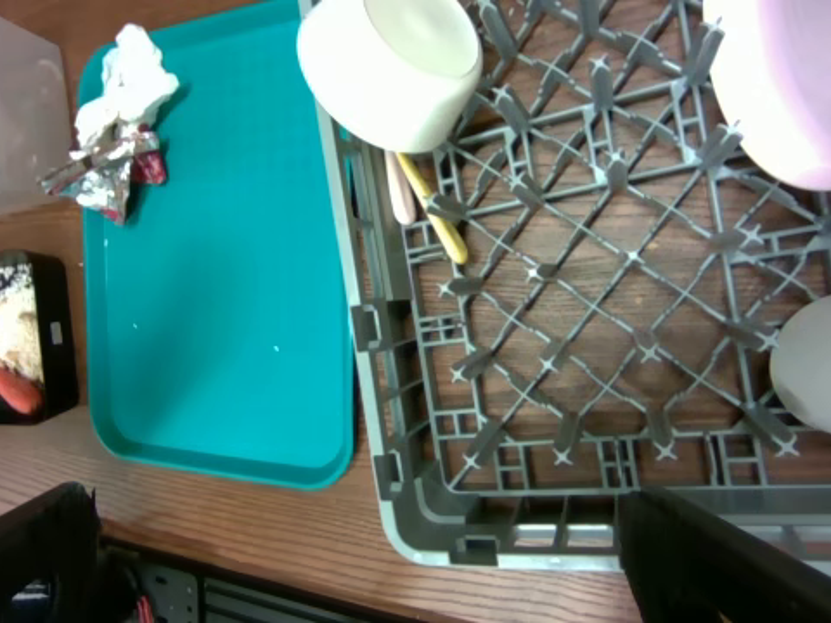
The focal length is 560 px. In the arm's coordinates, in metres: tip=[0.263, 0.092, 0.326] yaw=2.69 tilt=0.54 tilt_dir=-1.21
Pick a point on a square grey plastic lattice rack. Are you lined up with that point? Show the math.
Square grey plastic lattice rack: at (561, 360)
Going straight down, the gripper lands at: (546, 331)
Offset right in the picture ≈ 0.011 m
Offset up in the picture ≈ -0.020 m
Picture right, in the arm's axes = (cos(yaw), sin(yaw)) = (cos(2.69), sin(2.69)) = (-0.900, 0.436)
Picture up, in the arm's axes = (-sin(yaw), cos(yaw)) = (-0.436, -0.900)
Move = offset right · picture right + offset up · picture up = 0.011 · (-0.900, 0.436) + (-0.020) · (-0.436, -0.900) = (-0.001, 0.023) m
New position = tip + move = (0.263, 0.092) + (-0.001, 0.023) = (0.262, 0.115) m
Length of the move = √((-0.001)² + 0.023²) = 0.023 m
Lined up (within 0.02 m)? 0.023 ≥ 0.02, so no
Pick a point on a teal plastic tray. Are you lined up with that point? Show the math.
Teal plastic tray: at (219, 343)
Going straight down, the gripper lands at: (546, 331)
Offset right in the picture ≈ -0.291 m
Offset up in the picture ≈ -0.026 m
Picture right, in the arm's axes = (cos(yaw), sin(yaw)) = (cos(2.69), sin(2.69)) = (-0.900, 0.436)
Picture up, in the arm's axes = (-sin(yaw), cos(yaw)) = (-0.436, -0.900)
Move = offset right · picture right + offset up · picture up = -0.291 · (-0.900, 0.436) + (-0.026) · (-0.436, -0.900) = (0.273, -0.103) m
New position = tip + move = (0.263, 0.092) + (0.273, -0.103) = (0.536, -0.011) m
Length of the move = √(0.273² + (-0.103)²) = 0.292 m
Lined up (within 0.02 m)? 0.292 ≥ 0.02, so no
